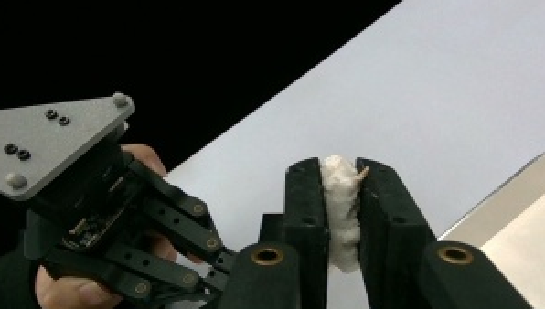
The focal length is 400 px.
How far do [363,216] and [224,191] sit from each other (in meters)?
0.309

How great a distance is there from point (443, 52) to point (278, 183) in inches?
7.52

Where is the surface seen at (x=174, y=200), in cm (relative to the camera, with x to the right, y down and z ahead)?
(-5.1, 2.4, 21.3)

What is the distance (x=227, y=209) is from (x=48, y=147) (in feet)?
0.697

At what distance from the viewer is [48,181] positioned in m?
0.160

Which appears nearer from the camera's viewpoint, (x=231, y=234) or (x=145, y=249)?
(x=145, y=249)

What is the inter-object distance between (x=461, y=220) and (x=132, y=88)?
1049 mm

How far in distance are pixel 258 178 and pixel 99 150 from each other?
0.200 m

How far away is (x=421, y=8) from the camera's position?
45.0cm

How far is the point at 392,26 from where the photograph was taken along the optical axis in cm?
45.6

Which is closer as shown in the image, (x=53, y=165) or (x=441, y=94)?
(x=53, y=165)

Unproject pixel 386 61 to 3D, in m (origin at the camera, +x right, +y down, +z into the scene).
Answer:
(0.117, -0.095, 0.401)

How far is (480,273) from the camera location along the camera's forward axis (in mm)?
62

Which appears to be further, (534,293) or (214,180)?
(214,180)

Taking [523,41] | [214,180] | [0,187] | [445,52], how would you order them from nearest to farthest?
[0,187] < [523,41] < [445,52] < [214,180]

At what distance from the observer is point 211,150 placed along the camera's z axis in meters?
0.479

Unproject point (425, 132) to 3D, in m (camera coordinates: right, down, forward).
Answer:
(0.113, -0.016, 0.287)

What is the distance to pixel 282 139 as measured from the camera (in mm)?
401

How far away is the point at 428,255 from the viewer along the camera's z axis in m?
0.069

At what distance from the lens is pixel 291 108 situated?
445mm

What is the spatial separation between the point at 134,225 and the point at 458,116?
22.7cm

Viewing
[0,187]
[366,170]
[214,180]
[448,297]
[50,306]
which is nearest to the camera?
[448,297]

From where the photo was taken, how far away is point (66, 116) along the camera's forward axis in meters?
0.173
